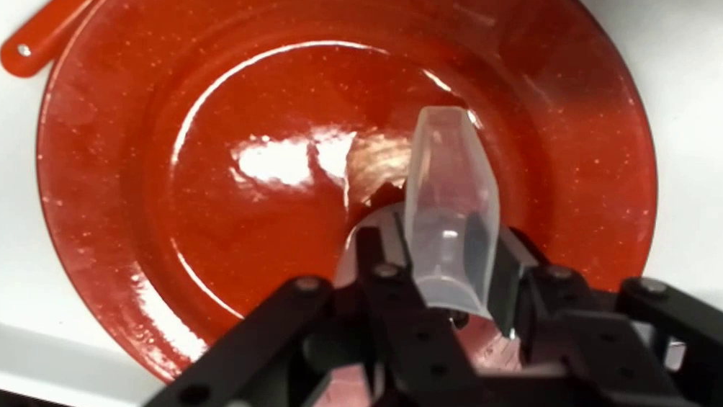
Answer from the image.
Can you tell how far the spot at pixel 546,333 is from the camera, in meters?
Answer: approx. 0.105 meters
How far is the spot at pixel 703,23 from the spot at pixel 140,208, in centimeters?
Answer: approx. 24.5 centimeters
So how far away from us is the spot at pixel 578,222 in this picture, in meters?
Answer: approx. 0.220 meters
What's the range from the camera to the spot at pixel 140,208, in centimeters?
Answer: approx. 24.5 centimeters
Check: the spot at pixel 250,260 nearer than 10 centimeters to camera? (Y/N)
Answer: N
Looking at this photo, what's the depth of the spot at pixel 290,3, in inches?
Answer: approx. 7.6 inches
